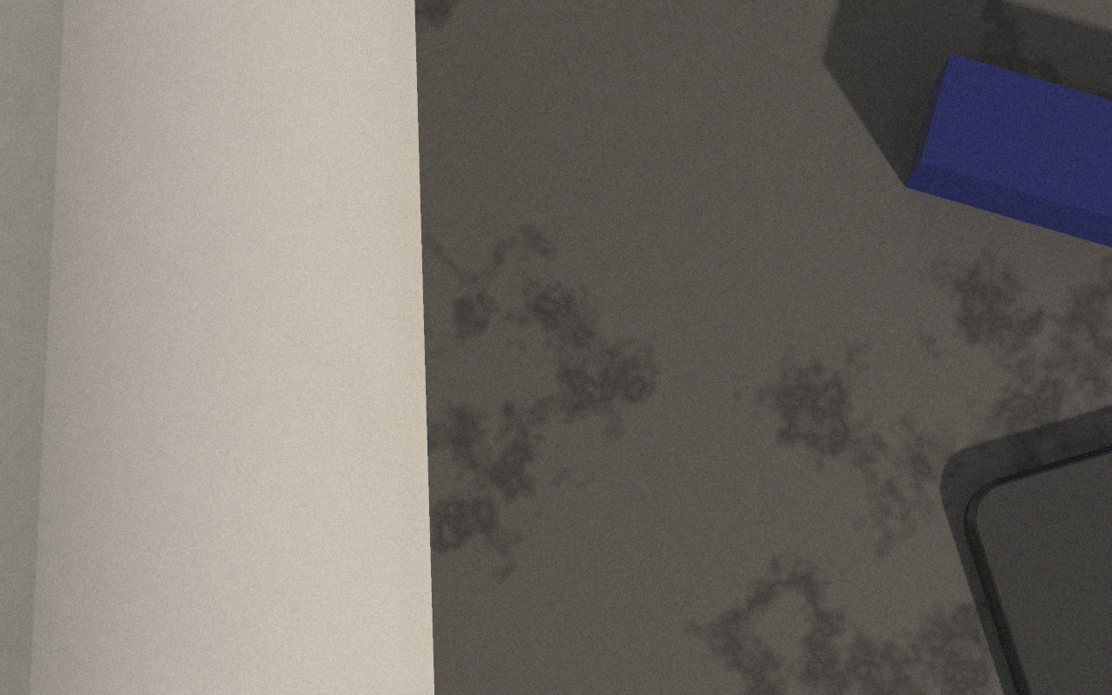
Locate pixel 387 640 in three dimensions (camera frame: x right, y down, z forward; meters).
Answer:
(-0.022, 0.038, 0.314)

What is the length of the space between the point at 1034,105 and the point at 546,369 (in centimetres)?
13.7

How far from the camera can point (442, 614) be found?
0.59 m

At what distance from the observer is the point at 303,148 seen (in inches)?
13.16

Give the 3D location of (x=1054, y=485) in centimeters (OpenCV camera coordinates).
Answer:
(12.3, 3.4, 59.3)

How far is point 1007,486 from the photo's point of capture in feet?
1.94

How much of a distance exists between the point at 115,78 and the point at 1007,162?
1.021ft

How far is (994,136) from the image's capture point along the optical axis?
59.2cm

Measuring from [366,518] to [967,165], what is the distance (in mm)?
307

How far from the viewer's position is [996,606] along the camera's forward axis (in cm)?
58.8

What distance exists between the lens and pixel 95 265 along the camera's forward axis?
12.52 inches

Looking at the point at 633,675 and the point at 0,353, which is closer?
the point at 0,353

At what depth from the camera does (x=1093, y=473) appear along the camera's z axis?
594mm

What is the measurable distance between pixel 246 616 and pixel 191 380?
3.2cm

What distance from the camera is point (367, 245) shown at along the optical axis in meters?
0.34

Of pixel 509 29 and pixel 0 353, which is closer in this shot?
pixel 0 353

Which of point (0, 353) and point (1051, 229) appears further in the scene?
point (1051, 229)

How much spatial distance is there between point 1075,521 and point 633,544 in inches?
4.27

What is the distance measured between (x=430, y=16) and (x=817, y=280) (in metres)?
0.12

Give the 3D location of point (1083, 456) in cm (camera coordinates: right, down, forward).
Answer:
(13.0, 2.7, 59.5)

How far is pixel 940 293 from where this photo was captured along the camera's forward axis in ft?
2.00
